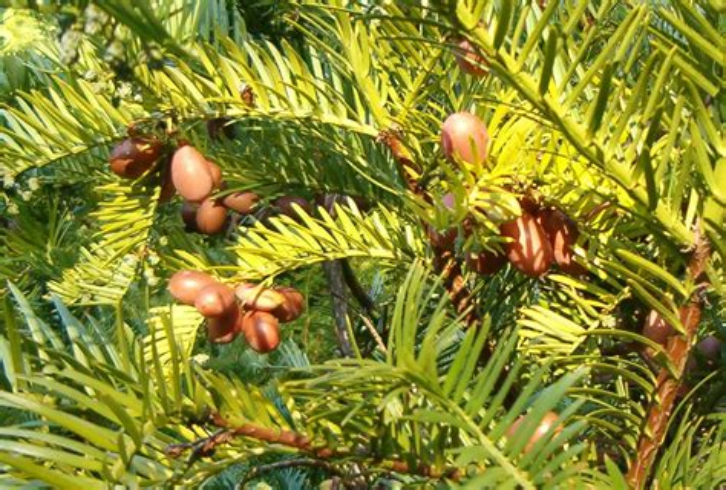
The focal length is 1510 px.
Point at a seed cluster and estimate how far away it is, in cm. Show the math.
Location: (238, 308)
Endpoints: (169, 288), (294, 319)
Apparent span = √((294 − 169)² + (319 − 288)²) = 129 px
True span ≈ 5.6 cm
Depth = focal length × true span / apparent span = 1510 × 5.6 / 129 = 65.6 cm
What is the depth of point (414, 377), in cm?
47.2
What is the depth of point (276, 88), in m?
0.649
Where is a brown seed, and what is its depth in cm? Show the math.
Location: (561, 239)
Endpoints: (549, 209), (576, 274)
Apparent span = √((576 − 549)² + (274 − 209)²) = 70 px
True span ≈ 2.7 cm
Depth = focal length × true span / apparent span = 1510 × 2.7 / 70 = 58.2 cm
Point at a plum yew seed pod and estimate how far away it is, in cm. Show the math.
Location: (527, 245)
Endpoints: (515, 219), (541, 274)
Apparent span = √((541 − 515)² + (274 − 219)²) = 61 px
True span ≈ 2.3 cm
Depth = focal length × true span / apparent span = 1510 × 2.3 / 61 = 56.9 cm
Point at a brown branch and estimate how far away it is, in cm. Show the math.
Location: (293, 443)
Endpoints: (167, 446), (458, 470)
Apparent span = √((458 − 167)² + (470 − 446)²) = 292 px
True span ≈ 9.7 cm
Depth = focal length × true span / apparent span = 1510 × 9.7 / 292 = 50.2 cm
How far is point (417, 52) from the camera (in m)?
0.627
